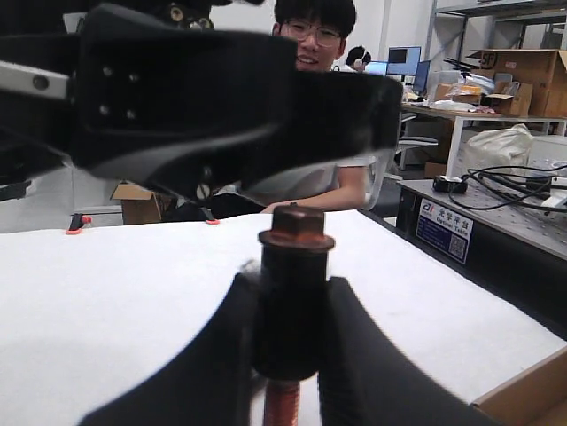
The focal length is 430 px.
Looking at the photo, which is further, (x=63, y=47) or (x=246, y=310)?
(x=63, y=47)

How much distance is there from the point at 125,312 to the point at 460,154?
2689mm

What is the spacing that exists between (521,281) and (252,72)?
21.39 inches

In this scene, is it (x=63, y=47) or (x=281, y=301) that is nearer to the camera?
(x=281, y=301)

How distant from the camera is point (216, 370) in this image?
0.245 ft

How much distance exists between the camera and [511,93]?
272.0cm

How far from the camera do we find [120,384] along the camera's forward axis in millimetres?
332

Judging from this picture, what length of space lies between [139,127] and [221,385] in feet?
0.269

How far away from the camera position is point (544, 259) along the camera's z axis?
505 mm

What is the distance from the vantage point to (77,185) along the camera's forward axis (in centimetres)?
249.3

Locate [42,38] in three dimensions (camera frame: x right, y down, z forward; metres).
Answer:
(-0.078, -0.049, 0.135)

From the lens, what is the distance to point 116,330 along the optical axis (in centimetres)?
39.8

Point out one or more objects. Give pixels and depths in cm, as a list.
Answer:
- black sleeve (288, 311): 10.8 cm
- copper bolt (296, 227): 11.1 cm

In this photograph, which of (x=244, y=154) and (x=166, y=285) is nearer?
(x=244, y=154)

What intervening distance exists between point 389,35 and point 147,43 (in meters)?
3.960

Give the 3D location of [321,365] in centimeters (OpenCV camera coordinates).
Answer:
(0.7, 4.3, 10.8)

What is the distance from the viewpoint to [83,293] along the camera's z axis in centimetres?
45.8

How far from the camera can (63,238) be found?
0.591m
